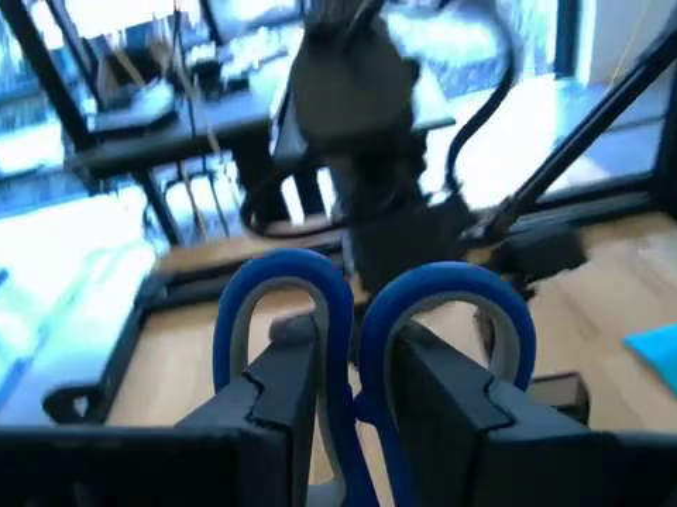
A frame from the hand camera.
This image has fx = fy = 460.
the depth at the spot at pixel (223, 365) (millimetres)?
~96 millimetres

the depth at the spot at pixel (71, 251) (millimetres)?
~2706 millimetres

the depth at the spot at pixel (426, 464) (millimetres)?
~77 millimetres

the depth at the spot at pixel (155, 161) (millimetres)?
~854 millimetres

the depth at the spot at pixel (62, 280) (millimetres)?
~2436 millimetres

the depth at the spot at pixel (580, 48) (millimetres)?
~2943 millimetres

